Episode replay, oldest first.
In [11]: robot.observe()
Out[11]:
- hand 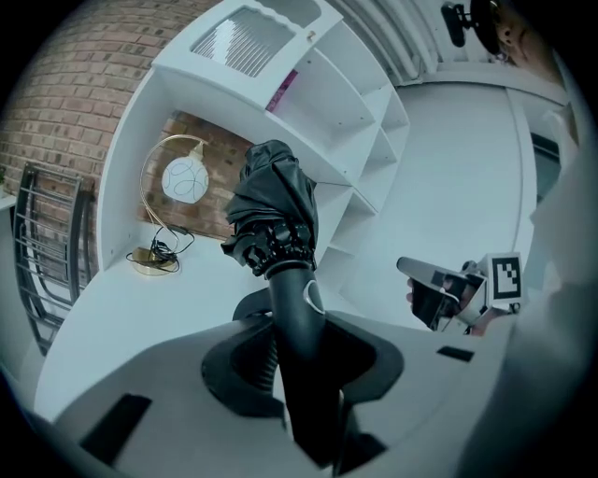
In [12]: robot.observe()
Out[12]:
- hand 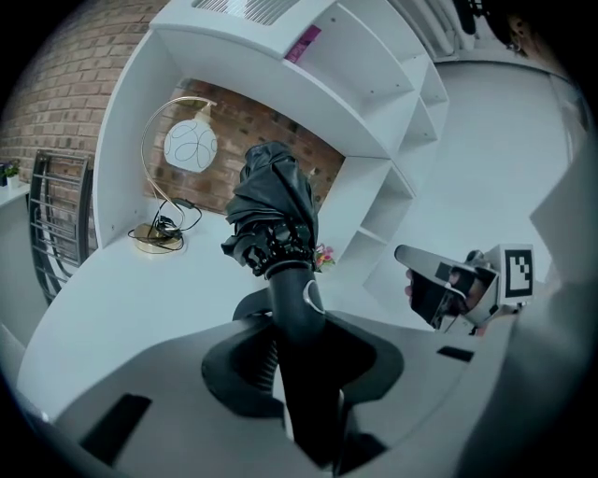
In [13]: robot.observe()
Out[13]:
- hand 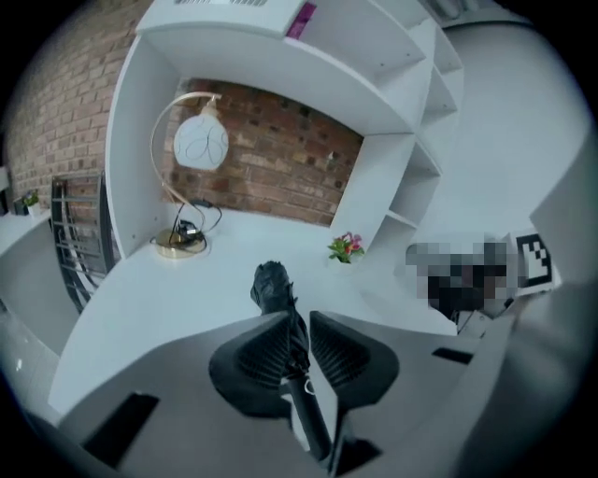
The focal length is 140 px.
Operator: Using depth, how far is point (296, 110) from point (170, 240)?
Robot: Around 62.8 centimetres, point to point.
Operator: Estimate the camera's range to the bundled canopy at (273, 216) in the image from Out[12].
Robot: Its depth is about 10.2 centimetres.
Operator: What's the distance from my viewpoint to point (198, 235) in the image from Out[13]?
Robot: 37.1 centimetres or so.
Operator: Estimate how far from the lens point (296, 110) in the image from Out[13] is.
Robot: Roughly 42.9 centimetres from the viewpoint.
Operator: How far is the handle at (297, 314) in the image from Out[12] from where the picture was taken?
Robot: Roughly 8.6 centimetres.
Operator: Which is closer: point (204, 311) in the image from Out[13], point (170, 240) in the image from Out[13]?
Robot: Point (204, 311) in the image from Out[13] is closer.
